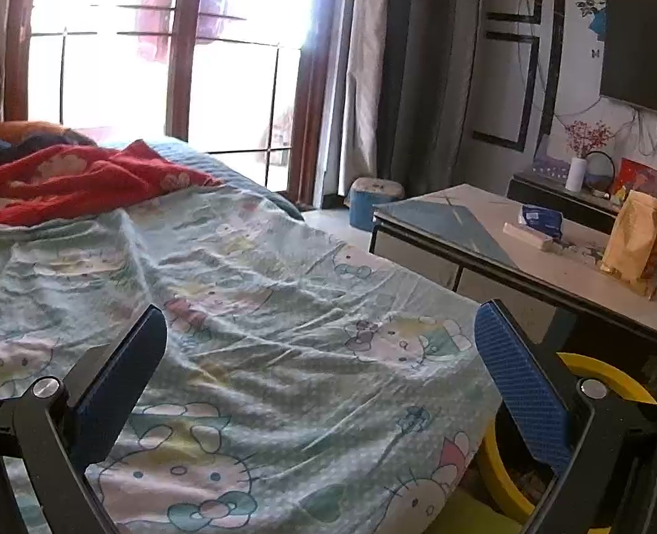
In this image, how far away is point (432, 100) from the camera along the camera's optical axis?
224.0cm

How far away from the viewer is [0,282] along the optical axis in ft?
0.997

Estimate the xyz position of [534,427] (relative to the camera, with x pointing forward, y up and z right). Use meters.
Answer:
(0.077, -0.041, 0.049)

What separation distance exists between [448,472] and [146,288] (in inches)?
12.69

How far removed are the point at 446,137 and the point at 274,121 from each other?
1.123m

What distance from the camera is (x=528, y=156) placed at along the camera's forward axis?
223.8 centimetres

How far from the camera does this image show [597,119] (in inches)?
70.14

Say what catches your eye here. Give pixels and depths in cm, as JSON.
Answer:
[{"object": "bed sheet", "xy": [254, 338], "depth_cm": 32.6}]

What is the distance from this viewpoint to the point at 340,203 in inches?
93.37

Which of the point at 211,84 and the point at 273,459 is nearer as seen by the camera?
the point at 273,459

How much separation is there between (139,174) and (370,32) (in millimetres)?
1718

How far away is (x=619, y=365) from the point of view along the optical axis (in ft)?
2.327

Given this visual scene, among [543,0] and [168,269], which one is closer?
[168,269]

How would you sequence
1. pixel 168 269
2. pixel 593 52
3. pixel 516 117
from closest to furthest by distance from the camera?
pixel 168 269
pixel 593 52
pixel 516 117

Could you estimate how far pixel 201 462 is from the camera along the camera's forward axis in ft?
0.700

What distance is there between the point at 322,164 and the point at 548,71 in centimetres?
164.5

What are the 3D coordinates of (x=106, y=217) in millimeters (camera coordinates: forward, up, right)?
(482, 61, -322)

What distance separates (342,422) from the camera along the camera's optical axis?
262 millimetres
